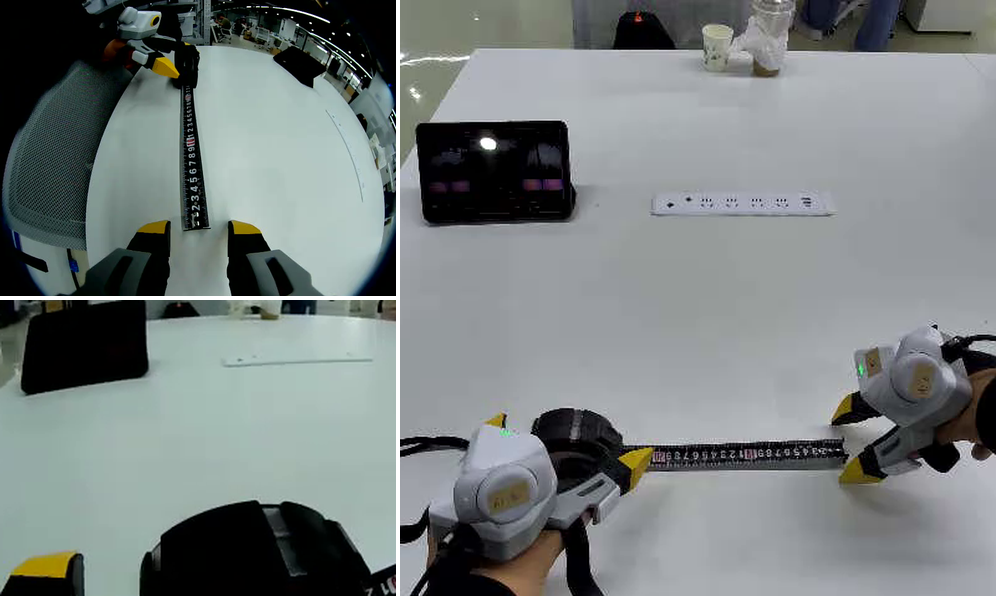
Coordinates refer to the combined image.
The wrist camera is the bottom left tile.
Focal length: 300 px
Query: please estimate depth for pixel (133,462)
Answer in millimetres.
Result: 283 mm
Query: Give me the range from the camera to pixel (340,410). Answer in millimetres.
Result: 341 mm
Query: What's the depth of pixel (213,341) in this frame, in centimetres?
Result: 68.3 cm
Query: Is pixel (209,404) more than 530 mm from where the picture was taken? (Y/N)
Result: N
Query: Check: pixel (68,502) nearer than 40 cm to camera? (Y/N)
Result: Y
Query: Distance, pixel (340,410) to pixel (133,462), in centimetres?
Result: 25.4 cm
